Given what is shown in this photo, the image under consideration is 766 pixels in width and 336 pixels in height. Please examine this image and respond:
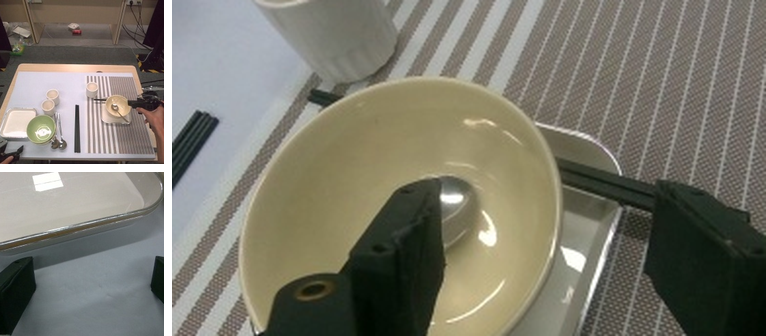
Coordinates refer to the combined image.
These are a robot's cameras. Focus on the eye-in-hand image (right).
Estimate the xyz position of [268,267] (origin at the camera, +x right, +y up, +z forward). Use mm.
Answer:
(-76, -38, 169)

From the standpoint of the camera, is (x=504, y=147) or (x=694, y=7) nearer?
(x=504, y=147)

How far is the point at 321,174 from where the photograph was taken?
195 millimetres

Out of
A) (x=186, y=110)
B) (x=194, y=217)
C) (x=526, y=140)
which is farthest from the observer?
(x=186, y=110)

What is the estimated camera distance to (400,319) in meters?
0.072

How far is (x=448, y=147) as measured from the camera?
207 mm

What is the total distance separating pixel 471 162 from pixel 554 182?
2.62 inches

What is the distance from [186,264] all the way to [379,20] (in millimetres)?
180

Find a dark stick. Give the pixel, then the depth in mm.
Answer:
(600, 180), 191 mm

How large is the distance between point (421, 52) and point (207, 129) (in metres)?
0.149

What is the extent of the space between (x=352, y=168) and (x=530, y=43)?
0.460ft

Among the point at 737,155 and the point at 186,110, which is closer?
the point at 737,155

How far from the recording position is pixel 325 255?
19.4 cm

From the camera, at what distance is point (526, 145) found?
0.168m

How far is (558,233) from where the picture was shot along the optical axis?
0.140 meters

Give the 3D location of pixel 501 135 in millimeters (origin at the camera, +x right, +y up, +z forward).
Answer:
(14, 14, 183)

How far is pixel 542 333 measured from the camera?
7.48 inches

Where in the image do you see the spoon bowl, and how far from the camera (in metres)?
(455, 201), 0.200 metres

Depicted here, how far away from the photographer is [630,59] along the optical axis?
249 millimetres

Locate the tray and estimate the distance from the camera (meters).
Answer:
(583, 239), 0.205 meters
